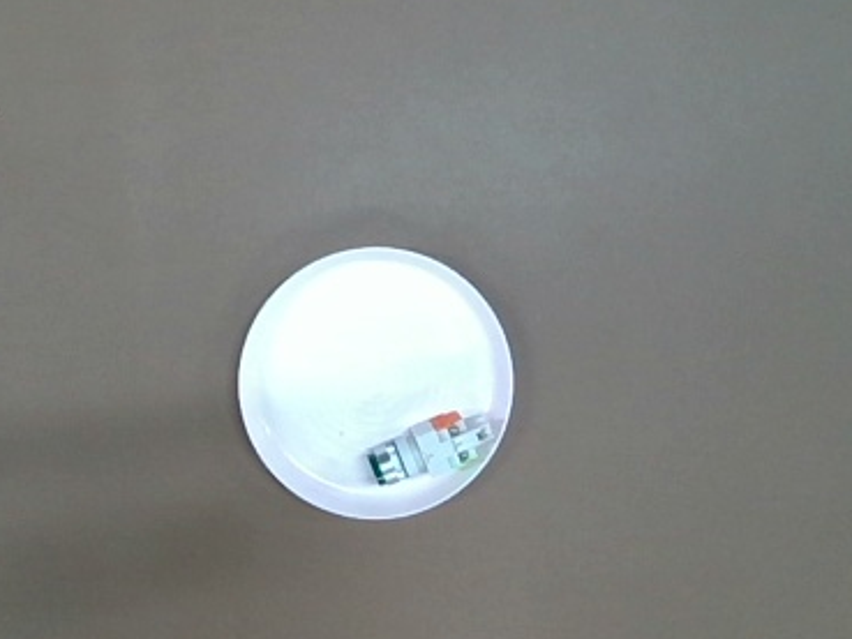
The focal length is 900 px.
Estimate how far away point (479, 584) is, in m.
0.630
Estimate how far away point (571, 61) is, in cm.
59.4
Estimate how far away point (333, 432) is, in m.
0.617
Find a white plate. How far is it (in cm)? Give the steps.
Pixel: (377, 342)
Opposite edges: (238, 382), (511, 382)
Apparent span = 511 - 238 = 273 px
Actual span: about 18.4 cm
Depth = focal length * actual span / apparent span = 900 * 18.4 / 273 = 60.7 cm
